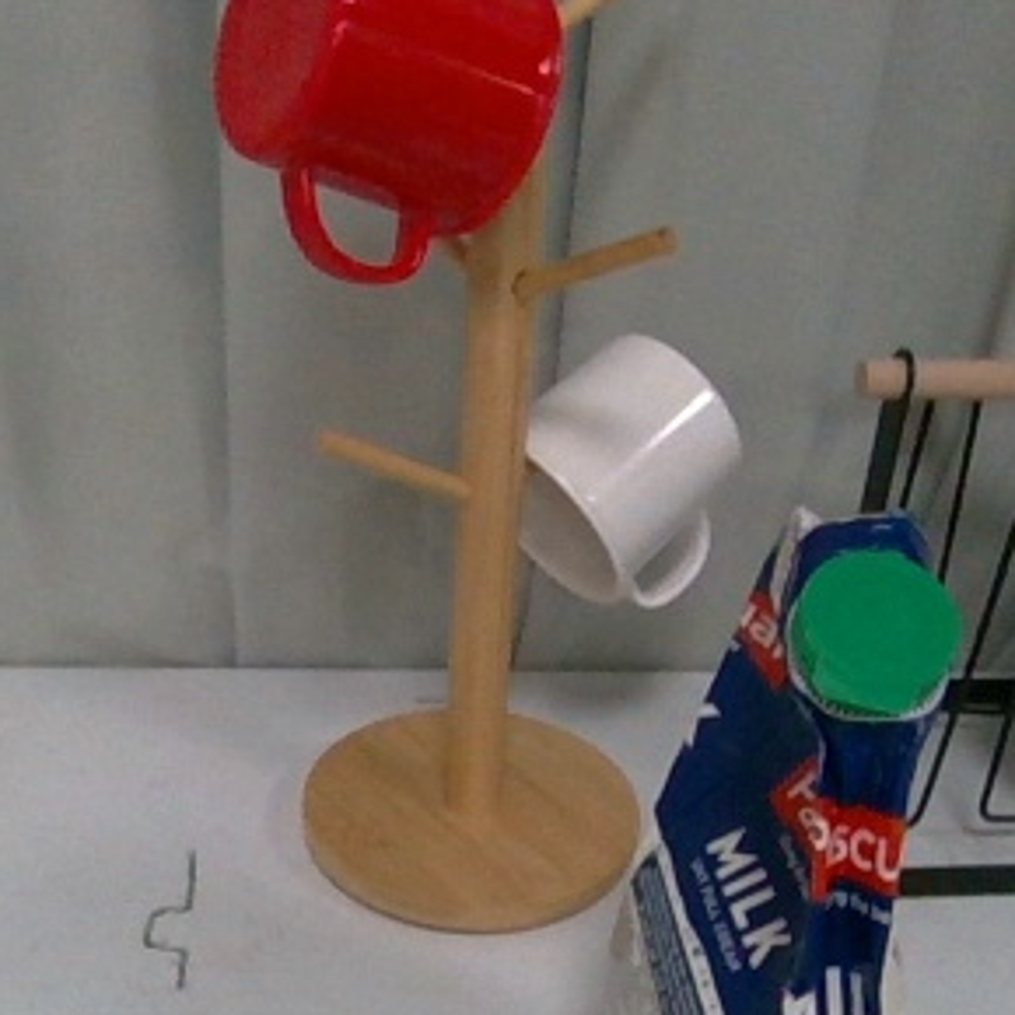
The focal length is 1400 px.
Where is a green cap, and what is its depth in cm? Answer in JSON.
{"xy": [876, 624], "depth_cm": 26.1}
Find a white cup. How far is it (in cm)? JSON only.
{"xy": [635, 435], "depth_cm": 45.8}
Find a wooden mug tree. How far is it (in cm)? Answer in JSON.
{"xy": [463, 817], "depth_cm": 51.5}
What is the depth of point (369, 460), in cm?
42.1
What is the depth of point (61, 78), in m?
0.463
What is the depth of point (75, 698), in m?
0.609
